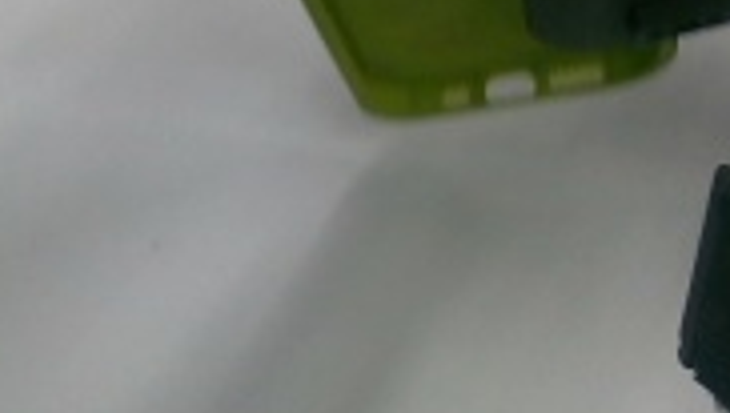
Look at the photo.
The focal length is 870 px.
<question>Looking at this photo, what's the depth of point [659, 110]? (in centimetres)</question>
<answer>Approx. 28.7 cm.</answer>
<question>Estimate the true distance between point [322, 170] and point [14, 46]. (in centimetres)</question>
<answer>Approx. 10.3 cm.</answer>
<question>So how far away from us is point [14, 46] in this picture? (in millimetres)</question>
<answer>Approx. 253 mm.</answer>
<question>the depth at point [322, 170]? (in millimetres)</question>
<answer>Approx. 253 mm.</answer>
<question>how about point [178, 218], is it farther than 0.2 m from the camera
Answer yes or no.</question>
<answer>Yes.</answer>
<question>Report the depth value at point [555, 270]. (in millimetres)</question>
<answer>Approx. 252 mm.</answer>
